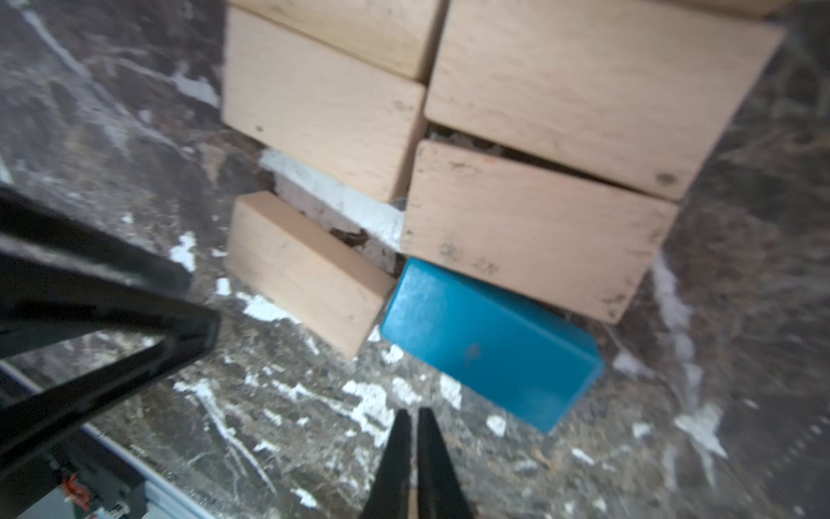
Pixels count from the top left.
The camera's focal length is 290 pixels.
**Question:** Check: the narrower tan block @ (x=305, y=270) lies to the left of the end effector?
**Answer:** Yes.

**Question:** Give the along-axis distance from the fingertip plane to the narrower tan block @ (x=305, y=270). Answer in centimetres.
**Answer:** Something like 2.4 cm.

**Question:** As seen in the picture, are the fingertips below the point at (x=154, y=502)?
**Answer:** No.

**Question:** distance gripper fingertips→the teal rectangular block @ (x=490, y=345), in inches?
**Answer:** About 1.5 in from the teal rectangular block @ (x=490, y=345).

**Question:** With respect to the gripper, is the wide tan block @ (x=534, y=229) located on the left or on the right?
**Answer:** I'm going with right.

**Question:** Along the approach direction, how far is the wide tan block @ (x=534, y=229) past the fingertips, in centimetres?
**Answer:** The wide tan block @ (x=534, y=229): 0.5 cm.

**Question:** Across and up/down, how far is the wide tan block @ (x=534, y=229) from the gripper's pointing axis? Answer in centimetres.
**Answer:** The alignment correction needed for the wide tan block @ (x=534, y=229) in the gripper frame is 3.0 cm right and 6.2 cm up.

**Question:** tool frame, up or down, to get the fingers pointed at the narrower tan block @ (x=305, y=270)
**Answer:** In the end effector's frame, pointing straight at the narrower tan block @ (x=305, y=270) requires the gripper to move up.

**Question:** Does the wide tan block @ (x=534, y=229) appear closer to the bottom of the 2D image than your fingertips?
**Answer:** No.

